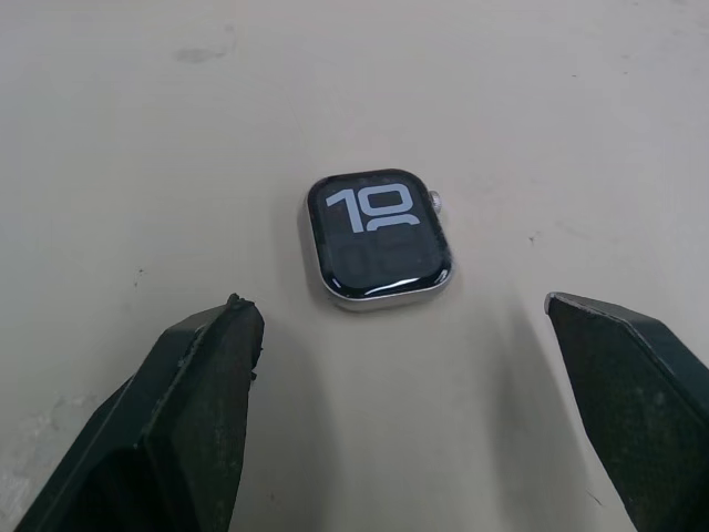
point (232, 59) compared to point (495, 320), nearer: Point (495, 320)
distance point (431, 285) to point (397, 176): 0.033 m
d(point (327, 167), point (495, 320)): 0.063 m
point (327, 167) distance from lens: 0.127 m
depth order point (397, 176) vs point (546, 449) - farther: Point (397, 176)
